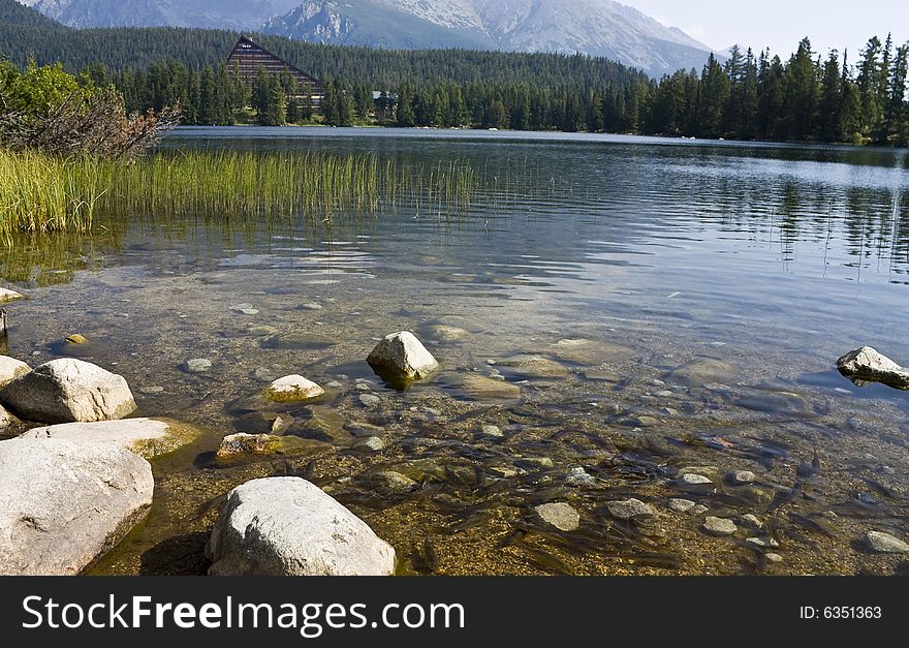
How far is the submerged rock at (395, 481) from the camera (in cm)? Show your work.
Endpoints: (378, 474), (415, 486)
Actual size ≈ 30.6 cm
Apparent size = √((415 - 378)² + (486 - 474)²) = 39 px
Focal length ≈ 710 px
Depth = focal length · actual size / apparent size = 710 · 30.6 / 39 = 557.1 cm
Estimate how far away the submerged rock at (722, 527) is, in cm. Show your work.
Endpoints: (702, 523), (737, 530)
Actual size ≈ 24.9 cm
Apparent size = √((737 - 702)² + (530 - 523)²) = 36 px
Depth = focal length · actual size / apparent size = 710 · 24.9 / 36 = 491.1 cm
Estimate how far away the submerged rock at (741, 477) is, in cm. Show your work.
Endpoints: (728, 477), (756, 477)
Actual size ≈ 22.6 cm
Apparent size = 756 - 728 = 28 px
Depth = focal length · actual size / apparent size = 710 · 22.6 / 28 = 573.1 cm
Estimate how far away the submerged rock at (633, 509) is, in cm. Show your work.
Endpoints: (608, 511), (652, 507)
Actual size ≈ 31.8 cm
Apparent size = √((652 - 608)² + (511 - 507)²) = 44 px
Depth = focal length · actual size / apparent size = 710 · 31.8 / 44 = 513.1 cm
